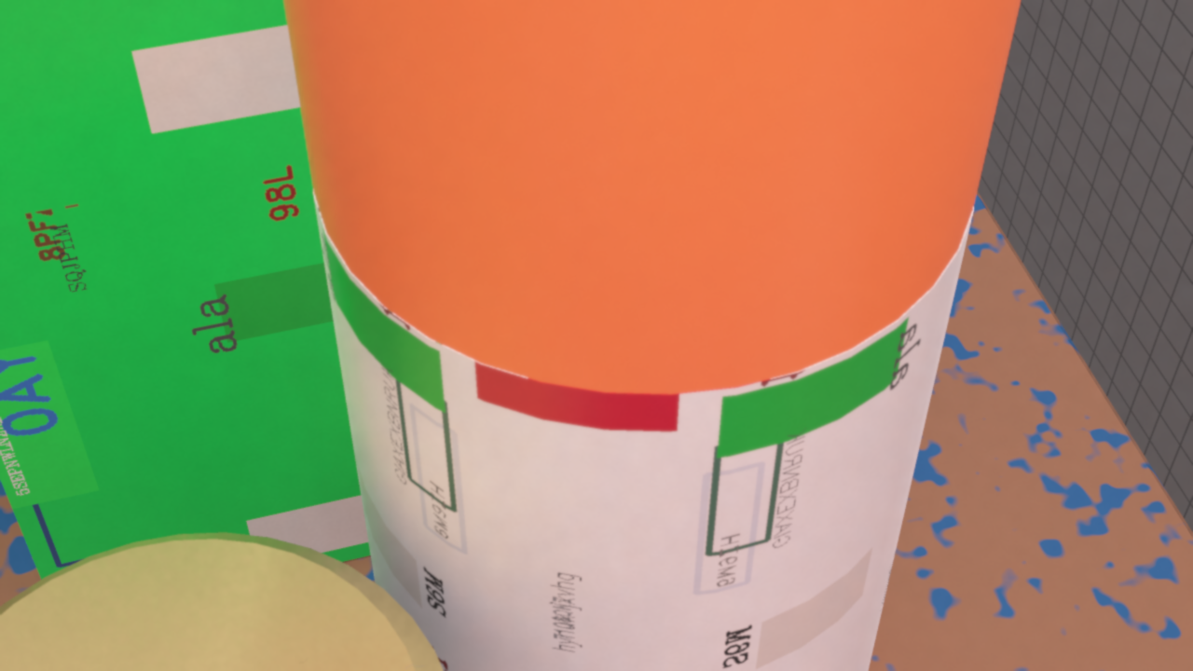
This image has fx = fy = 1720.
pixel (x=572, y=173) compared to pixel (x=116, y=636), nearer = Pixel (x=572, y=173).
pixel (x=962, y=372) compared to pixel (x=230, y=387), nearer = Pixel (x=230, y=387).
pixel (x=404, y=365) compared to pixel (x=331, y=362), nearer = Pixel (x=404, y=365).
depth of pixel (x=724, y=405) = 202 mm.
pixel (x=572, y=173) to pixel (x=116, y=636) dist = 100 mm.
